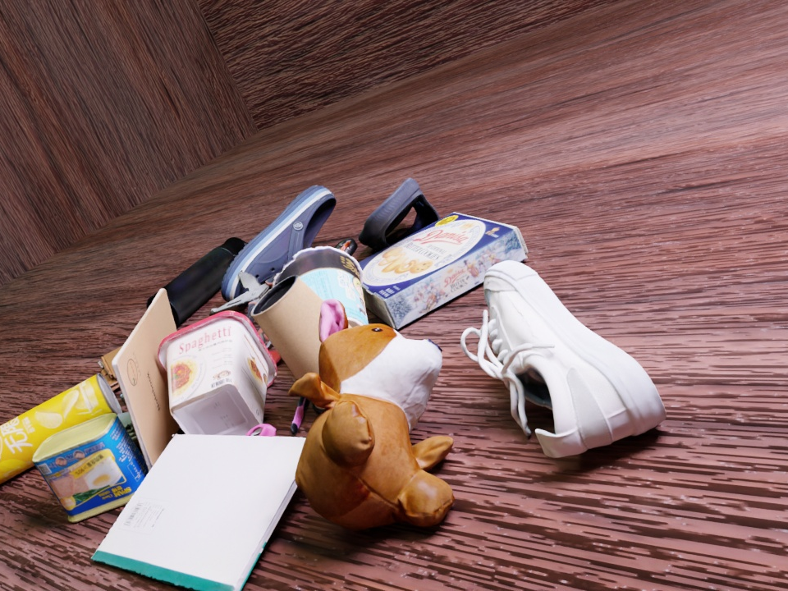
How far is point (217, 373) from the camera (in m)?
0.773
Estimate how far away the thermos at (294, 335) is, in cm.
75.9
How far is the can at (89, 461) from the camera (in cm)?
80.1
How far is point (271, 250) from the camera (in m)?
1.175
